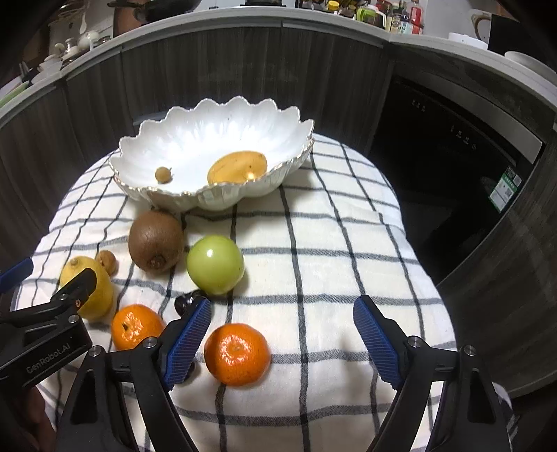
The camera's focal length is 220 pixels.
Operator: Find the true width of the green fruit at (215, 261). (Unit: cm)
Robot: Roughly 4.6 centimetres.
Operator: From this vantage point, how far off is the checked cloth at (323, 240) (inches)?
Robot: 9.0 inches or so.
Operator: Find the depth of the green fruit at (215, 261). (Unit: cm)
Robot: Depth: 15.5 centimetres.
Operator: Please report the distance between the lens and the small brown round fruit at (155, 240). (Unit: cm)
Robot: I'd say 15.9 centimetres.
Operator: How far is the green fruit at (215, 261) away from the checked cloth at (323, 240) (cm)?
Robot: The distance is about 12.0 centimetres.
